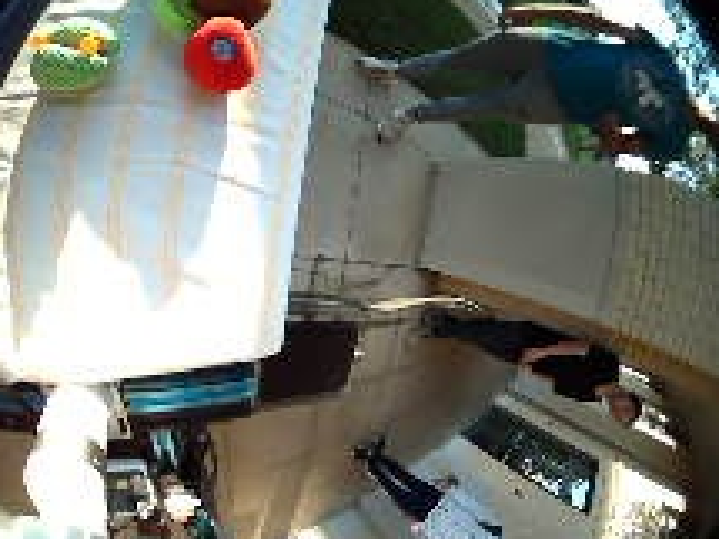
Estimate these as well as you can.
### I need the actual distance from the point at 493,135 to the red toy at 222,55, not the on-screen one.
112.8 inches.

### The point at 115,179 and the point at 215,390: which one is nearer to the camera?
The point at 115,179.

### How distant is the point at 249,487 from the point at 115,179?
76.3 inches.

### What is the distance between the camera and the red toy at 222,55?
6.8 inches.

### Need depth of the table at 125,212 from the camera.
7.4 inches.

### Judging from the image, how far is the table at 125,212 from the point at 145,232?
1.2 inches.

### What depth would a depth sensor at the camera report for the point at 145,232?
8.1 inches.

